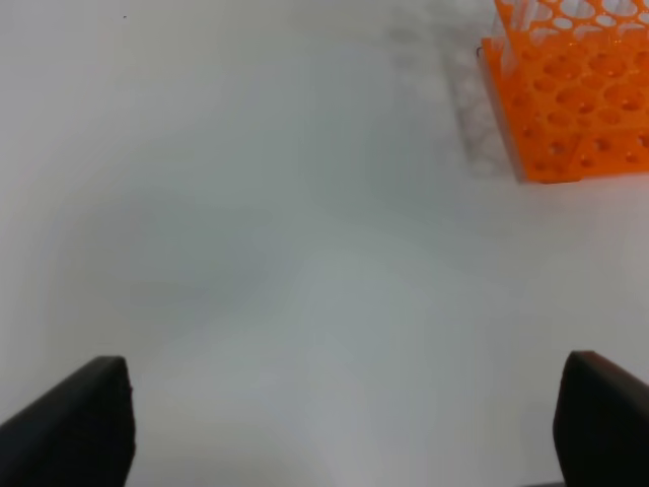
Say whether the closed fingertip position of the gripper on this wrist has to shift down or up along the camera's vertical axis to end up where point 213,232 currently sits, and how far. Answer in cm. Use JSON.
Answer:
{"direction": "up", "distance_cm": 4.1}

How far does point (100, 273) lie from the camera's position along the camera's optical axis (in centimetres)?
45.8

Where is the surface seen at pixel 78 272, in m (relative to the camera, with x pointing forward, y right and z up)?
(0.458, -0.186, -0.019)

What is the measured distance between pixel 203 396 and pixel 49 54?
15.99 inches

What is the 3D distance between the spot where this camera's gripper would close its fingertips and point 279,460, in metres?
0.273

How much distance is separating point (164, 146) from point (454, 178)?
25.1 centimetres

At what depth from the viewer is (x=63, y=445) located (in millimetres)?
95

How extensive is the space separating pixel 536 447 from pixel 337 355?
137 mm

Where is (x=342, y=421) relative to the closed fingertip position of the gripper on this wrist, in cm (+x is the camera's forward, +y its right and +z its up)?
(26.6, 0.4, -8.0)

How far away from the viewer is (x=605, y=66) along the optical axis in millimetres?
508

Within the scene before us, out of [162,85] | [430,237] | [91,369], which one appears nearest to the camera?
[91,369]

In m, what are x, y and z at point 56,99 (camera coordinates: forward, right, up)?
(0.572, -0.253, 0.135)

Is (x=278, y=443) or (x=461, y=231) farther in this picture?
(x=461, y=231)

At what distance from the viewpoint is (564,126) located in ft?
1.604

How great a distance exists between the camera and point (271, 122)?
556mm

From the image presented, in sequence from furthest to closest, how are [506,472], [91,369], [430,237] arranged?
[430,237] → [506,472] → [91,369]

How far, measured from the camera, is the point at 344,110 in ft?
1.857

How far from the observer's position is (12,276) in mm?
456

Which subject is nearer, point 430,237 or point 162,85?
point 430,237

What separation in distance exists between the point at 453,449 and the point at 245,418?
131 mm

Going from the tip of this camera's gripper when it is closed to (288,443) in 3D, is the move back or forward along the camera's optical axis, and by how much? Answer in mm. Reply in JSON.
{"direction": "forward", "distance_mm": 258}

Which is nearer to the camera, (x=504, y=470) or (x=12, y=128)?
(x=504, y=470)

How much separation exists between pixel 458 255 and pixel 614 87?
0.188 metres

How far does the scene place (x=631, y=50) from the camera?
1.684ft

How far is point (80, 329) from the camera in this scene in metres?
0.430

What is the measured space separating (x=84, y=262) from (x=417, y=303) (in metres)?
0.249

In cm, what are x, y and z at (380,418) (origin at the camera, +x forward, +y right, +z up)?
(39.2, 3.2, -10.9)
